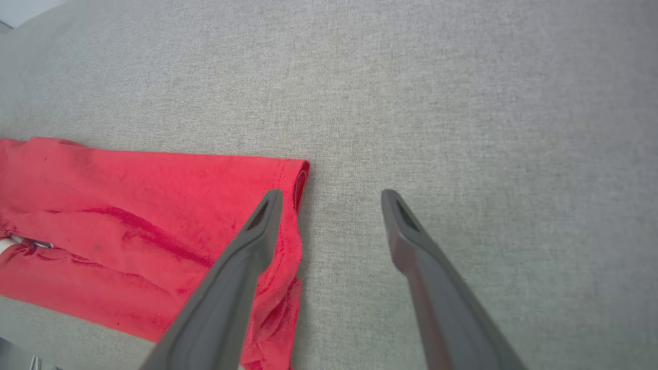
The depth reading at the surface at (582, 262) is 120 millimetres.
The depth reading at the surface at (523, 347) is 119 millimetres.
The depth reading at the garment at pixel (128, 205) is 185 millimetres.
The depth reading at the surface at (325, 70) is 180 millimetres.
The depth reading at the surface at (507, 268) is 129 millimetres.
